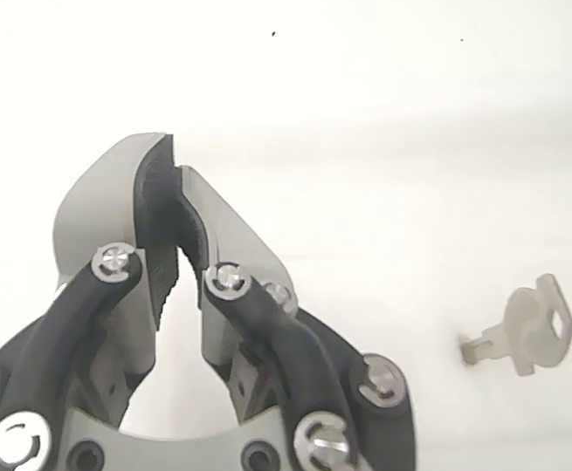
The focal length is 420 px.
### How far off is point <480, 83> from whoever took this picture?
About 257mm.

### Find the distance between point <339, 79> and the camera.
About 250mm.

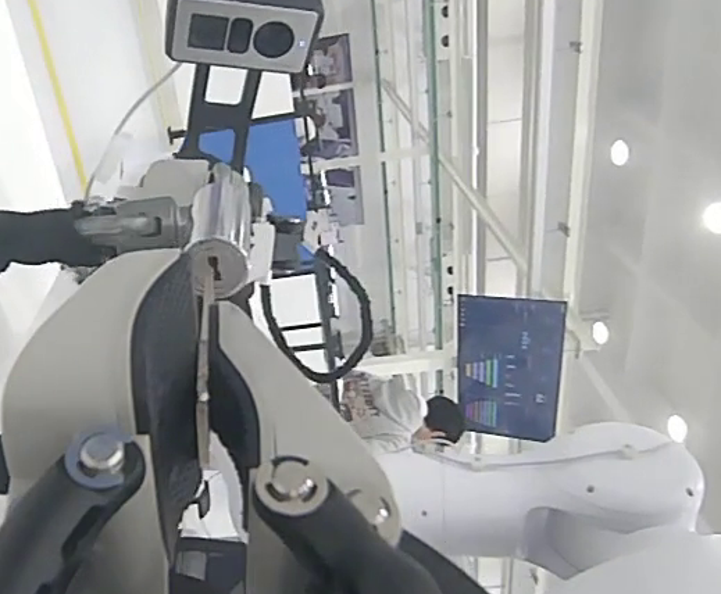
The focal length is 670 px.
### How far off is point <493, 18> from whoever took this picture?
About 5097mm.

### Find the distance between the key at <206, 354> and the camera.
About 120mm.

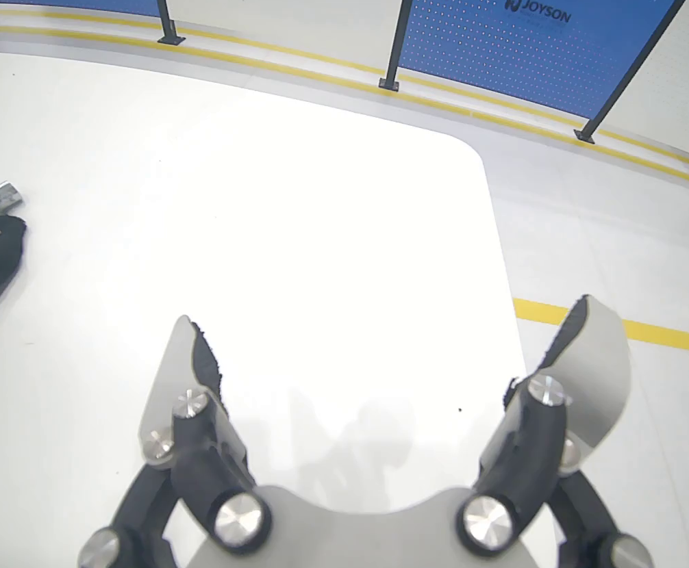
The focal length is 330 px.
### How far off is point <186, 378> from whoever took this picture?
About 91mm.

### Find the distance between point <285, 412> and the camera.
About 195mm.

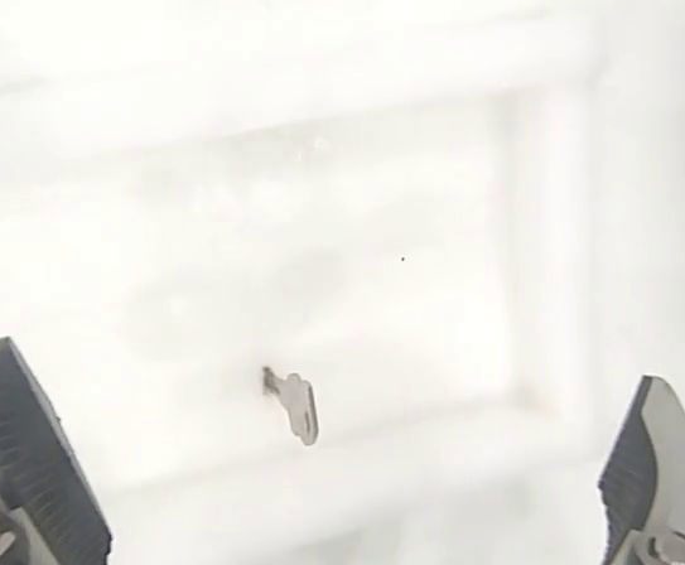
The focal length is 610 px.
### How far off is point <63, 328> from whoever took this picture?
About 207mm.

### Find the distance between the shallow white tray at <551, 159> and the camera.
About 206mm.

